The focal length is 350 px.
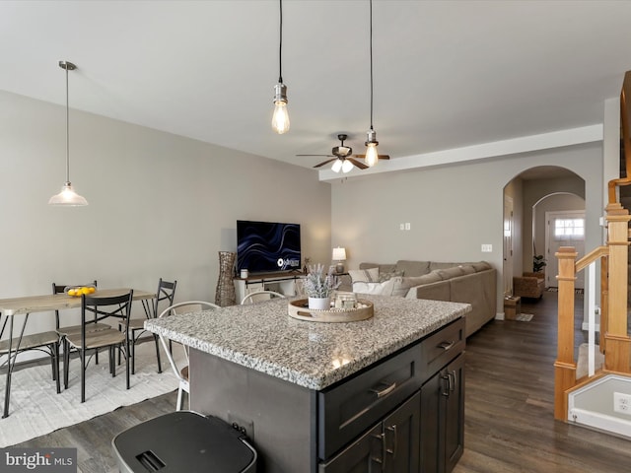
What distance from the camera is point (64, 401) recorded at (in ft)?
9.02

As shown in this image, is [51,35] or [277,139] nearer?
[51,35]

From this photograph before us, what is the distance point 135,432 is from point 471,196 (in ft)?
19.4

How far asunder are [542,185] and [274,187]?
6.56 m

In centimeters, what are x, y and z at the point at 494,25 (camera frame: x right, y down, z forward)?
(125, -148, 244)

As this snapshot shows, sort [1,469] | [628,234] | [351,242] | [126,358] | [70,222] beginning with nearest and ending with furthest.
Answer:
[1,469] → [628,234] → [126,358] → [70,222] → [351,242]

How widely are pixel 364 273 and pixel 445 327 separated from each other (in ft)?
15.1

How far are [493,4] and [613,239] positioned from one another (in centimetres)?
180

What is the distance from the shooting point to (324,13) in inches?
90.6

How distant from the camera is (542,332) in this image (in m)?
4.81

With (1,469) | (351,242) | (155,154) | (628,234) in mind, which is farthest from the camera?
(351,242)

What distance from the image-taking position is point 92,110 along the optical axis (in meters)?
4.01

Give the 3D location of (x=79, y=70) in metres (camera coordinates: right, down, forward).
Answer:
(-2.08, -1.46, 3.07)

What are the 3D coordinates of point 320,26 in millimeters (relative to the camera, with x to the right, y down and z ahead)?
(38, -1475, 2441)

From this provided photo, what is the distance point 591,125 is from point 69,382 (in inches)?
258

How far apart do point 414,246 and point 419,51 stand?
4.30 meters

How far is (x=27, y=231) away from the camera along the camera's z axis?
362cm

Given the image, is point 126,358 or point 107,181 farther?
point 107,181

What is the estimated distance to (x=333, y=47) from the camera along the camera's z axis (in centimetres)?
271

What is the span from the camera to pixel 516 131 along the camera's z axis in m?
4.73

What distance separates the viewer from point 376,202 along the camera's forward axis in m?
7.13

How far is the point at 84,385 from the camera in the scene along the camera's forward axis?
2734 millimetres

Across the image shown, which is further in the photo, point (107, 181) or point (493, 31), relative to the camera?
point (107, 181)
